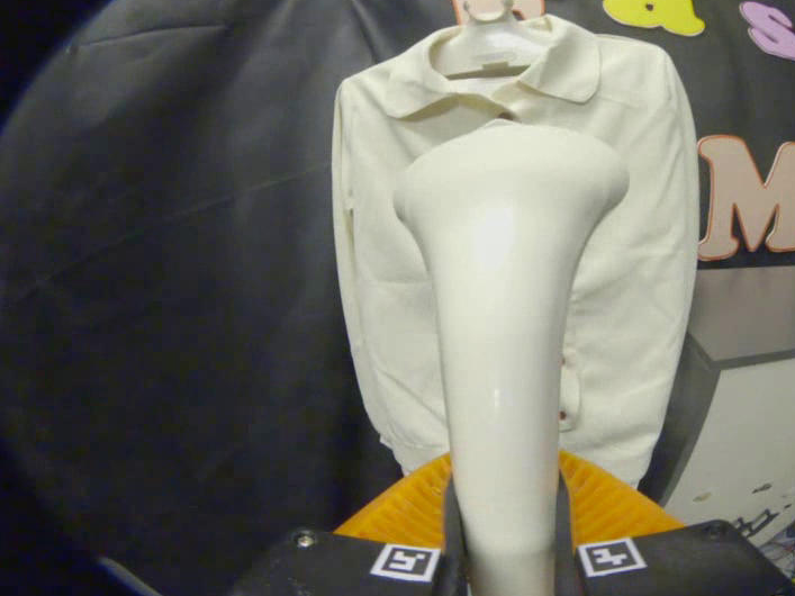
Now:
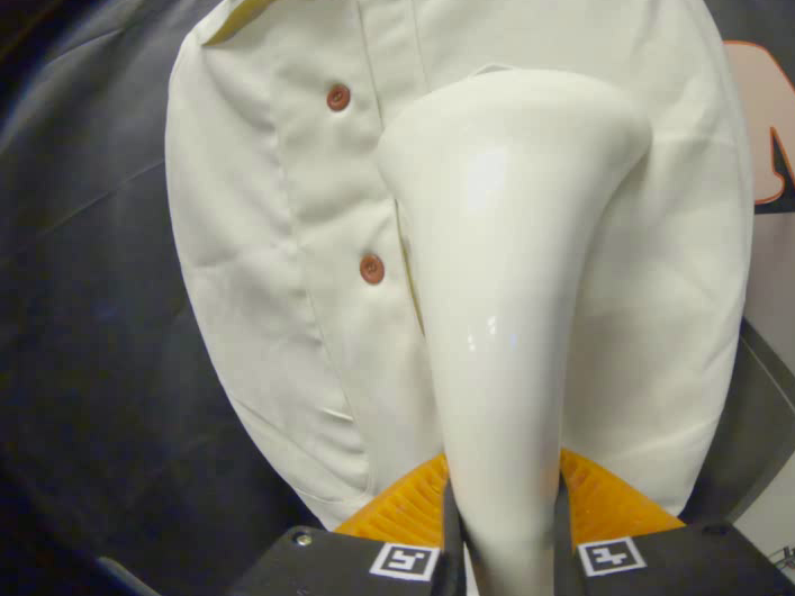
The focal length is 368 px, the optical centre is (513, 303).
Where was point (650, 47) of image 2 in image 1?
[662, 208]
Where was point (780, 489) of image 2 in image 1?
[718, 431]
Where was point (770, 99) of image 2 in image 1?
[736, 181]
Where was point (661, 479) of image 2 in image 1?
[648, 410]
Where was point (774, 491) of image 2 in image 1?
[713, 432]
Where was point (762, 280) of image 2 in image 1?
[705, 312]
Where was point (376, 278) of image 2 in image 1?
hidden
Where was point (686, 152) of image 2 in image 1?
[667, 256]
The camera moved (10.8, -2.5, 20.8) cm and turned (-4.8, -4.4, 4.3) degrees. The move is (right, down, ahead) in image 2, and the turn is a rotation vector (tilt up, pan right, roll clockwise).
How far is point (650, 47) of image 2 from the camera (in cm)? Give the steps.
In image 1: (662, 208)
Lens distortion: too large to triangulate
Estimated depth ≈ 11.1 cm
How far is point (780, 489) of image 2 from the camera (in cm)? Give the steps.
In image 1: (718, 431)
Lens distortion: too large to triangulate
Estimated depth ≈ 19.1 cm
